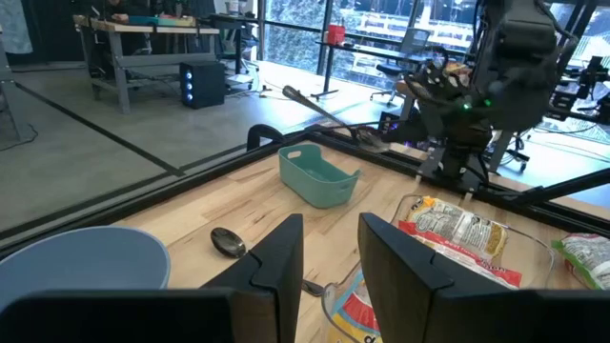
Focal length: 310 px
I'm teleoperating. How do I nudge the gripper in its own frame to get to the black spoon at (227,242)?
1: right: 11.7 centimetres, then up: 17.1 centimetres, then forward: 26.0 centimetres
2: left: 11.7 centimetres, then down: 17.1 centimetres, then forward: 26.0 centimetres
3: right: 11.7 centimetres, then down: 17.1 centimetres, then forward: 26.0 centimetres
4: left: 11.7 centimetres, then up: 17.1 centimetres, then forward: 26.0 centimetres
2
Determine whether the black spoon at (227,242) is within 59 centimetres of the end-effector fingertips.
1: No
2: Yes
2
